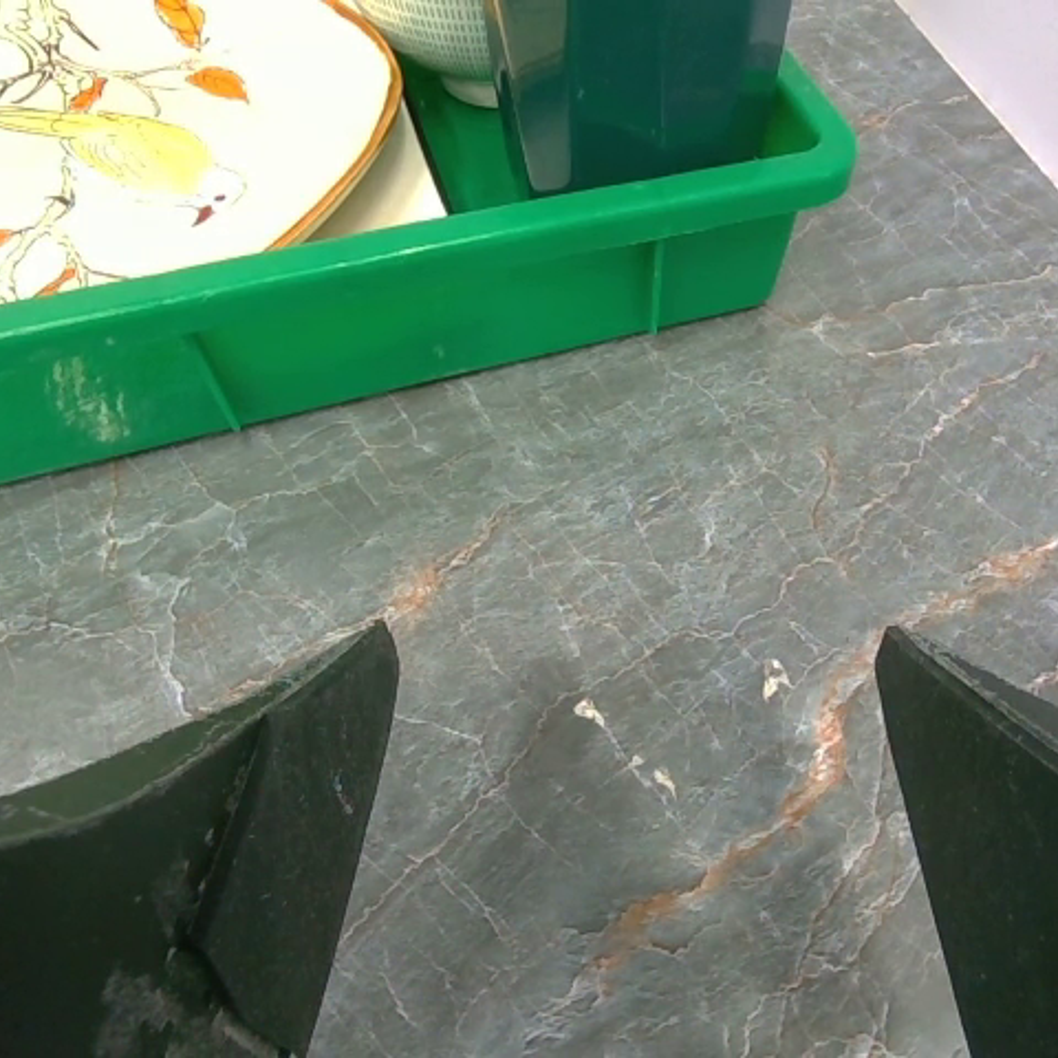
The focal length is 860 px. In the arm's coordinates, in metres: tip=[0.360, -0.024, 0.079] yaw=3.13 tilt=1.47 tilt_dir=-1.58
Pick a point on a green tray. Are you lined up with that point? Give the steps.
Green tray: pixel (87, 375)
Spot straight below the gripper: (630, 776)
Gap right in the image: about -0.136 m
Gap up in the image: about 0.084 m
Image right, in the arm's axes = (cos(yaw), sin(yaw)) = (cos(3.13), sin(3.13)) = (-1.000, 0.012)
Image up, in the arm's axes = (-sin(yaw), cos(yaw)) = (-0.012, -1.000)
Move = gap right * image right + gap up * image up = -0.136 * (-1.000, 0.012) + 0.084 * (-0.012, -1.000) = (0.135, -0.086) m
Goal = tip + move = (0.360, -0.024) + (0.135, -0.086) = (0.495, -0.110) m
Length of the move = sqrt(0.135^2 + (-0.086)^2) = 0.160 m
Lined up (within 0.02 m)? 0.160 >= 0.02, so no
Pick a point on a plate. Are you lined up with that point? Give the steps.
Plate: pixel (135, 137)
Spot straight below the gripper: (630, 776)
Gap right in the image: about -0.168 m
Gap up in the image: about 0.204 m
Image right, in the arm's axes = (cos(yaw), sin(yaw)) = (cos(3.13), sin(3.13)) = (-1.000, 0.012)
Image up, in the arm's axes = (-sin(yaw), cos(yaw)) = (-0.012, -1.000)
Move = gap right * image right + gap up * image up = -0.168 * (-1.000, 0.012) + 0.204 * (-0.012, -1.000) = (0.166, -0.206) m
Goal = tip + move = (0.360, -0.024) + (0.166, -0.206) = (0.526, -0.230) m
Length of the move = sqrt(0.166^2 + (-0.206)^2) = 0.265 m
Lined up (within 0.02 m)? 0.265 >= 0.02, so no
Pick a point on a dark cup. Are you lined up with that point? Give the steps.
Dark cup: pixel (620, 89)
Spot straight below the gripper: (630, 776)
Gap right in the image: about -0.006 m
Gap up in the image: about 0.150 m
Image right, in the arm's axes = (cos(yaw), sin(yaw)) = (cos(3.13), sin(3.13)) = (-1.000, 0.012)
Image up, in the arm's axes = (-sin(yaw), cos(yaw)) = (-0.012, -1.000)
Move = gap right * image right + gap up * image up = -0.006 * (-1.000, 0.012) + 0.150 * (-0.012, -1.000) = (0.004, -0.150) m
Goal = tip + move = (0.360, -0.024) + (0.004, -0.150) = (0.364, -0.174) m
Length of the move = sqrt(0.004^2 + (-0.150)^2) = 0.150 m
Lined up (within 0.02 m)? 0.150 >= 0.02, so no
